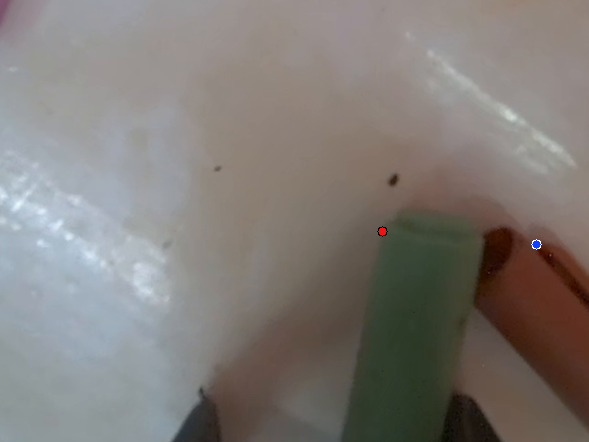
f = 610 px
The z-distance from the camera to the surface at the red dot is 9.0 cm.
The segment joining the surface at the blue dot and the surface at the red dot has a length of 2.2 cm.
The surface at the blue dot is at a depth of 8.9 cm.
